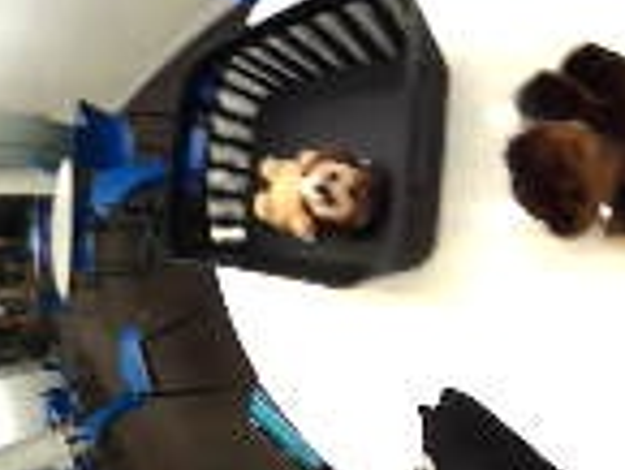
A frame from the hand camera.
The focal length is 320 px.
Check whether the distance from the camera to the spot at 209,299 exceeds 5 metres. No
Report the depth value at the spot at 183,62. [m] Approximately 2.86 metres
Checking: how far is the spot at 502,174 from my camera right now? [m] Approximately 0.30 metres
